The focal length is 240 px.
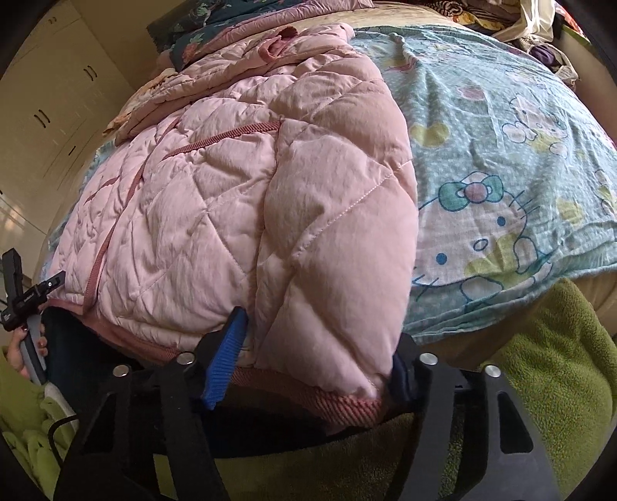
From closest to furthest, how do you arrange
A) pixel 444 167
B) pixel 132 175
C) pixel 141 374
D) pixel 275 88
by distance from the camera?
pixel 141 374 < pixel 444 167 < pixel 275 88 < pixel 132 175

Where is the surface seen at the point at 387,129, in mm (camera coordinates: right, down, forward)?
(49, -75, 124)

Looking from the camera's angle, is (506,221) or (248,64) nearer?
(506,221)

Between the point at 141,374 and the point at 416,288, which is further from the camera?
the point at 416,288

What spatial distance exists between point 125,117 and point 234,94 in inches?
42.87

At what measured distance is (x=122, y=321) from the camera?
143 mm

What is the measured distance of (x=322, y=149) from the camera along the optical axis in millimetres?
128

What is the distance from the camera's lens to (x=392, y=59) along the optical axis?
23.8cm

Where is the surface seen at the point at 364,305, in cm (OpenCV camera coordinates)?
(2.1, 1.9, 8.2)

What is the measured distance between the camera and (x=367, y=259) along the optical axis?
90 mm

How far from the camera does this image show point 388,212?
0.10 meters

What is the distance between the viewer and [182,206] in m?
0.14

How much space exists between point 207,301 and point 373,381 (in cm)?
8.8

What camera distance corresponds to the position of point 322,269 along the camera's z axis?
9.2 centimetres

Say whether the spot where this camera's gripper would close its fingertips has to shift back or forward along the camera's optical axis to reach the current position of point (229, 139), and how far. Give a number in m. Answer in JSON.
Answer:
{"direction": "forward", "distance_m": 0.037}

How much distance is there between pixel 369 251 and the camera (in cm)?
9.2

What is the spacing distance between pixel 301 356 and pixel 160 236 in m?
0.12

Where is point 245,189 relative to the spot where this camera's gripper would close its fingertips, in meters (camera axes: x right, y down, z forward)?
(-0.039, -0.075, 0.009)

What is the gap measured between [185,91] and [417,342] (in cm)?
43.1

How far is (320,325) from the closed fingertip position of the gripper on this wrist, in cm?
4.4

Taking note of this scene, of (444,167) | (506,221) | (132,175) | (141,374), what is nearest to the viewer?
(141,374)

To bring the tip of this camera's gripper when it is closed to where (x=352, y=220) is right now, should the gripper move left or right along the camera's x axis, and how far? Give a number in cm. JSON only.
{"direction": "right", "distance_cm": 1.9}

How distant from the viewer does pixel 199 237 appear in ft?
0.42

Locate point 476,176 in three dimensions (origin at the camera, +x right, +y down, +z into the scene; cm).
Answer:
(11.6, -5.2, 12.5)

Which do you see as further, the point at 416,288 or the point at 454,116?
the point at 454,116

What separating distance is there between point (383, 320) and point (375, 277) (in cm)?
1.6

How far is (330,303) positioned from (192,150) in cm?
18.5
